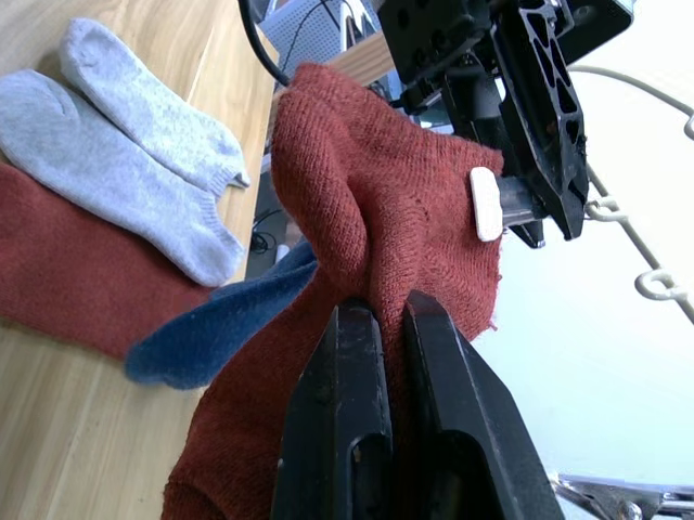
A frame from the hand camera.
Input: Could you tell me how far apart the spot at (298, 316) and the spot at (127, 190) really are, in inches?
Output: 9.4 in
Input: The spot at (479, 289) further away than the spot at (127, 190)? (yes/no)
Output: no
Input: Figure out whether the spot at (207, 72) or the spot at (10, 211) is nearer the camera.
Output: the spot at (10, 211)
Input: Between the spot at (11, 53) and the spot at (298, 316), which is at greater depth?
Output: the spot at (11, 53)
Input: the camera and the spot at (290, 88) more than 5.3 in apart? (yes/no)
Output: no
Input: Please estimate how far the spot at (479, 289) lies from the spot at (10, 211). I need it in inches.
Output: 9.4 in
